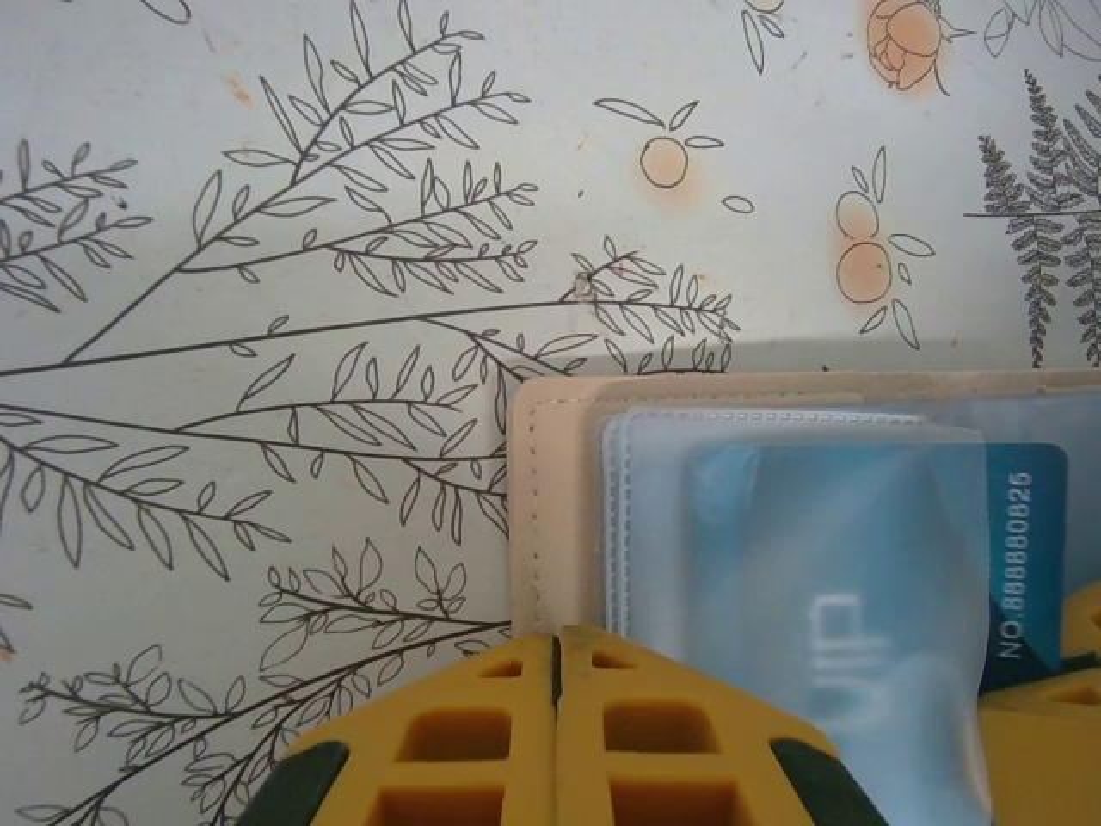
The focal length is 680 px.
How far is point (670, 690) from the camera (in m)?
0.07
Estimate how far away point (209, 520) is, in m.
0.08
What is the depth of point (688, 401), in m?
0.10
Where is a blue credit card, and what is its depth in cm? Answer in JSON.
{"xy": [1027, 560], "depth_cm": 9.6}
